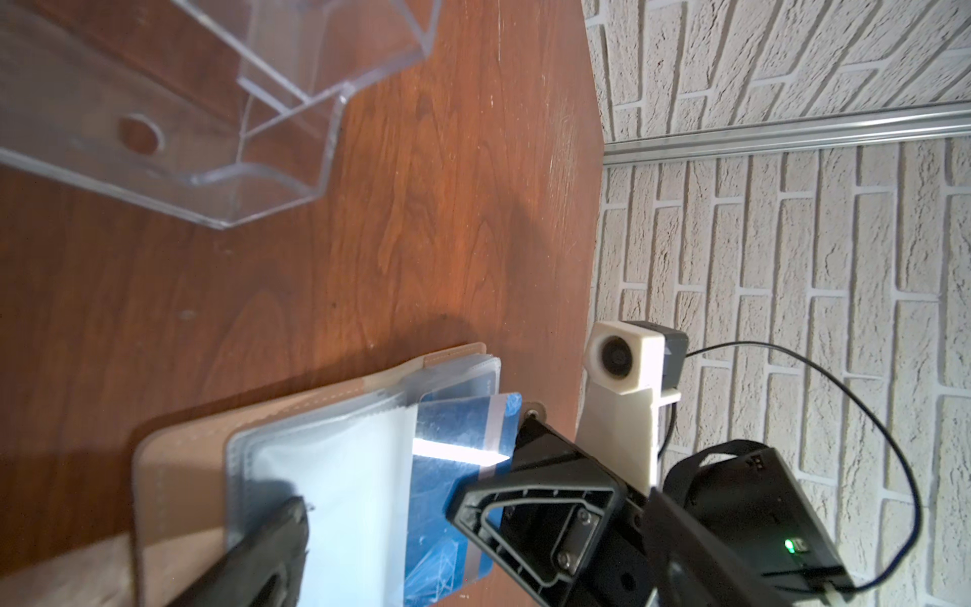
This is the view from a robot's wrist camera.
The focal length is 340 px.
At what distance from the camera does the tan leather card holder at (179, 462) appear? 7.6cm
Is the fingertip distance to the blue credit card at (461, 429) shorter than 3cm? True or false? false
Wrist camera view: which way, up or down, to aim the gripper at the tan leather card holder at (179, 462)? up
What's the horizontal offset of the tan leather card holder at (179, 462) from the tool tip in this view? 6.7cm left
